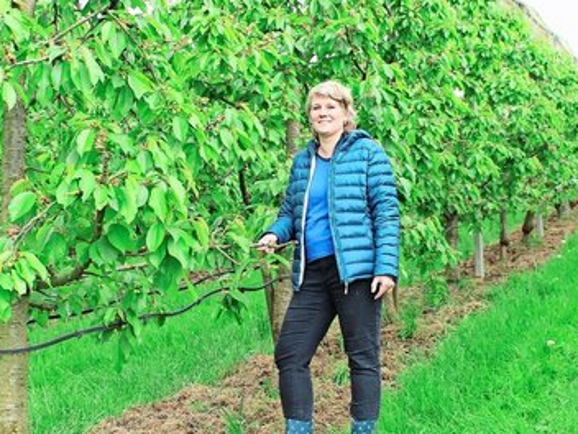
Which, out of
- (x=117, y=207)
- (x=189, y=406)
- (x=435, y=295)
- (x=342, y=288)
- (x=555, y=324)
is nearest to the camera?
(x=117, y=207)

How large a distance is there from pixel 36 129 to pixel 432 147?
10.1 feet

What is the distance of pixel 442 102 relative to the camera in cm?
522

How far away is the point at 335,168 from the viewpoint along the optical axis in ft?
11.6

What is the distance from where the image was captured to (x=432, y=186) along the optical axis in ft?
19.9

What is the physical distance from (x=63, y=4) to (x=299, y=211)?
1.38 metres

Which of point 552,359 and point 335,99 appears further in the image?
point 552,359

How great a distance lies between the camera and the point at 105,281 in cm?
305

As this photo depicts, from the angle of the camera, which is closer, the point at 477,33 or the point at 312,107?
the point at 312,107

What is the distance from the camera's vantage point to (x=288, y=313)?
367 centimetres

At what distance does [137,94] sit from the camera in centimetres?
267

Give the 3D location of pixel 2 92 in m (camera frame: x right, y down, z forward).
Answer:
(-0.84, -0.36, 2.36)

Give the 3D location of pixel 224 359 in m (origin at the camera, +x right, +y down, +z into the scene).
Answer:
(-0.49, 1.08, 6.05)

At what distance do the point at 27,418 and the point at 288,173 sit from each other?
2.02 m

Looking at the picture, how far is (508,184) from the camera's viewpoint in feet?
27.7

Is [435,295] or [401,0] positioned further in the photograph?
[435,295]

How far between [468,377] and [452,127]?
176 cm

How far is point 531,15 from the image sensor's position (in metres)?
15.3

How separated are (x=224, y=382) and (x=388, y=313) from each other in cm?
202

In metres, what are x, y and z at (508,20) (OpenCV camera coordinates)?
(2.28, -2.04, 8.35)

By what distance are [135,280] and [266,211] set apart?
111cm

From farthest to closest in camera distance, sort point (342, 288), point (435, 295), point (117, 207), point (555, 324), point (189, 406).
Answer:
1. point (435, 295)
2. point (555, 324)
3. point (189, 406)
4. point (342, 288)
5. point (117, 207)

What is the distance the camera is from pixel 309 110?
3.64m
